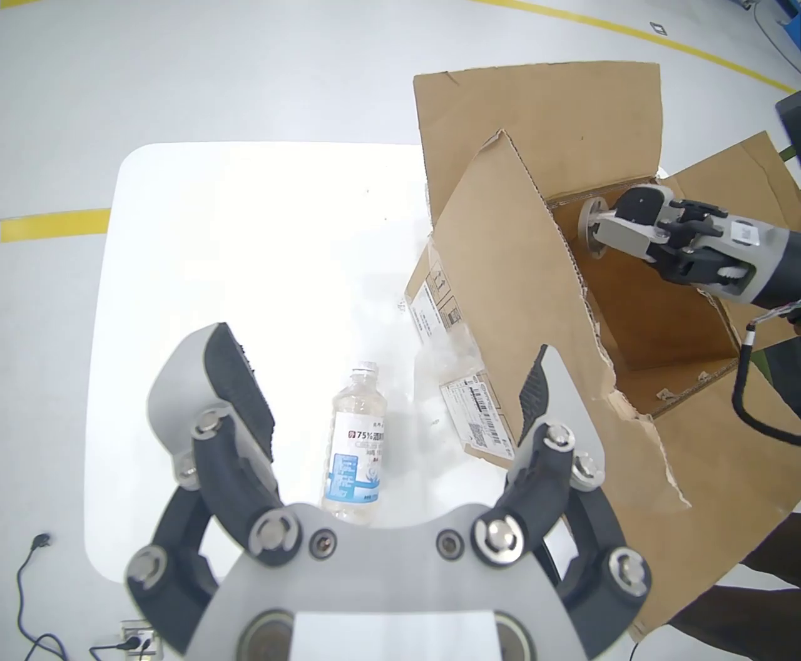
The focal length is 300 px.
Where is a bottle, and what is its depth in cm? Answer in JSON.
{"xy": [352, 481], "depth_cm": 30.6}
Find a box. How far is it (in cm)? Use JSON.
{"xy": [540, 295], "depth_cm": 16.6}
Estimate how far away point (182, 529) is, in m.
0.072
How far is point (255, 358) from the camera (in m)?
0.381
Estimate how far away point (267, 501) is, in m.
0.069
